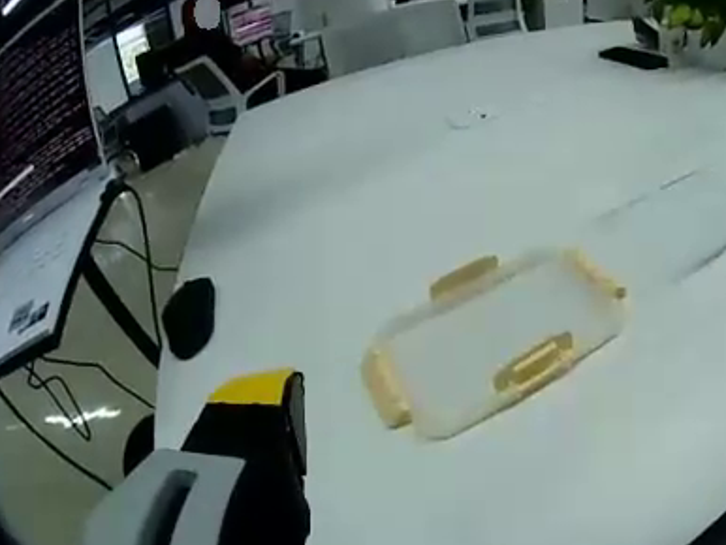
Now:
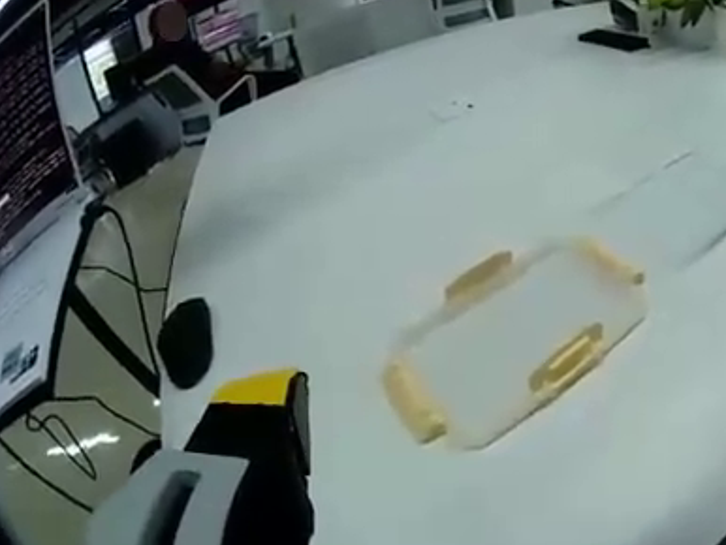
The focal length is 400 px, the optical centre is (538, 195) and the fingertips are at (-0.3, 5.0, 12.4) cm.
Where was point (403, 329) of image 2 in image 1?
[389, 320]
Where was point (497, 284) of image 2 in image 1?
[481, 287]
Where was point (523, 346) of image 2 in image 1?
[493, 349]
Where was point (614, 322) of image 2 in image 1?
[586, 333]
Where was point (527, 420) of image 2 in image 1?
[493, 417]
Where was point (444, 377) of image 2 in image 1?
[418, 369]
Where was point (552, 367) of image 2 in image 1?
[516, 369]
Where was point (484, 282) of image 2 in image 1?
[468, 284]
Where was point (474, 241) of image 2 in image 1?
[470, 245]
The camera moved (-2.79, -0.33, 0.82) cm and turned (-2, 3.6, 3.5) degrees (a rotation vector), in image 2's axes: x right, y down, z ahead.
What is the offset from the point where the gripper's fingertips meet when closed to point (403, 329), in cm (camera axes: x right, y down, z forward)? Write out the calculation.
Same point in image 1: (389, 320)
Lens distortion: significant, but it mostly cancels in the depth
Corrected for the turn = (389, 320) rotated by (2, -3.6, -3.5) degrees = (369, 317)
Parallax in x = 369 - 403 = -34 px
Pixels from centre = 369 - 538 = -169 px
Depth = (focal length × move right - pixels from centre × move ahead) / parallax = (400 × (-2.79) - (-169) × 0.82) / (-34) = (-1116 - (-138.58)) / (-34) = -977.42 / (-34) = 28.7 cm
Right of the camera ≈ -10.6 cm
Down from the camera ≈ 10.4 cm
From the fingertips = (right, down, depth) - fingertips = (-10.6, 10.4, 28.7) - (-0.3, 5.0, 12.4) = (-10.3, 5.4, 16.3) cm
If I closed now, would that point be between the fingertips? no
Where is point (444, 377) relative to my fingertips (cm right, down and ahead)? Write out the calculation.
Same point in image 1: (418, 369)
Lens distortion: significant, but it mostly cancels in the depth
Corrected for the turn = (418, 369) rotated by (2, -3.6, -3.5) degrees = (403, 364)
Parallax in x = 403 - 444 = -41 px
Pixels from centre = 403 - 538 = -135 px
Depth = (focal length × move right - pixels from centre × move ahead) / parallax = (400 × (-2.79) - (-135) × 0.82) / (-41) = (-1116 - (-110.7)) / (-41) = -1005.3 / (-41) = 24.5 cm
Right of the camera ≈ -6.4 cm
Down from the camera ≈ 12.2 cm
From the fingertips = (right, down, depth) - fingertips = (-6.4, 12.2, 24.5) - (-0.3, 5.0, 12.4) = (-6.1, 7.2, 12.1) cm
If I closed now, would that point be between the fingertips? no
